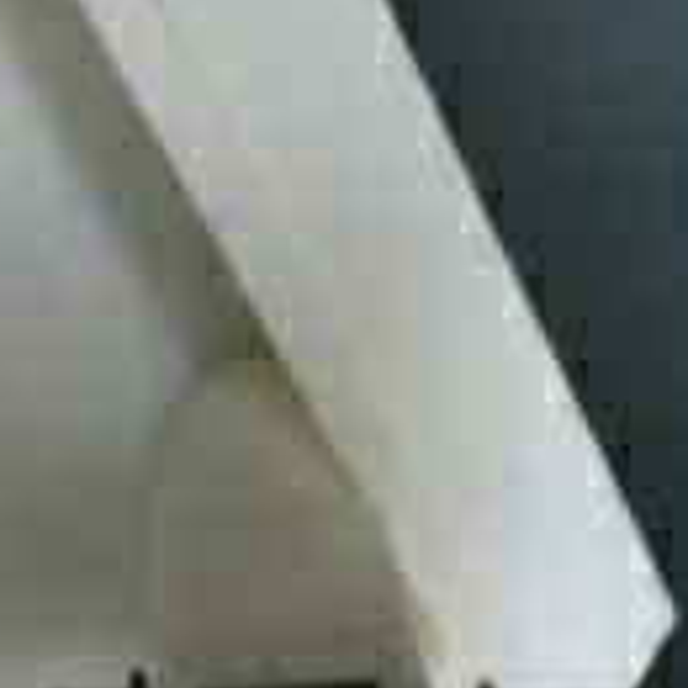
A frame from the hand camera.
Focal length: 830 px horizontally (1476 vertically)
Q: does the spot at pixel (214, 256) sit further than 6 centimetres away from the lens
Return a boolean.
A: true
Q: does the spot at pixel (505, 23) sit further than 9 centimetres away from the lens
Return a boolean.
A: true
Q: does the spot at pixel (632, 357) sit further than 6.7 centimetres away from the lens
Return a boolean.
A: true
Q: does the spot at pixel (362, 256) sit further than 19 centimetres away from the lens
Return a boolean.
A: false
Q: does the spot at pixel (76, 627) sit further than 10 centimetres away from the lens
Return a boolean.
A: true
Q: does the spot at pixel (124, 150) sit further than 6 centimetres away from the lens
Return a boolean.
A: true
